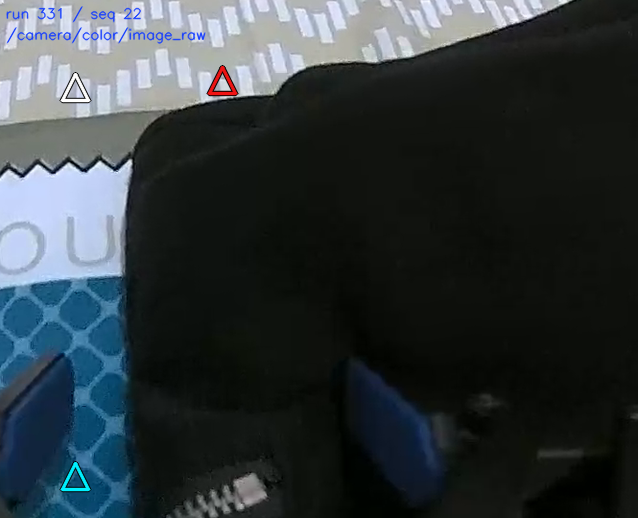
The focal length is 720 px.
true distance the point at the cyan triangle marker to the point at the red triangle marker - 138 mm
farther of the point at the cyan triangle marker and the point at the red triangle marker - The point at the red triangle marker
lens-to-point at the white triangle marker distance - 222 mm
